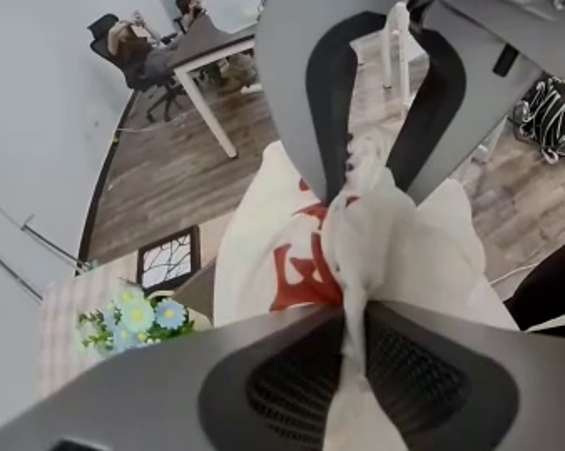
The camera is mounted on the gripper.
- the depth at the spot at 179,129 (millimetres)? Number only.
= 2152
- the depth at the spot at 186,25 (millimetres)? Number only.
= 2008
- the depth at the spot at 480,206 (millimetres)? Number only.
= 1034
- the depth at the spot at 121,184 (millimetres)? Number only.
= 2070
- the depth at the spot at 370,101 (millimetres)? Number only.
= 1643
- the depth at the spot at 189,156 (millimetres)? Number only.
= 1914
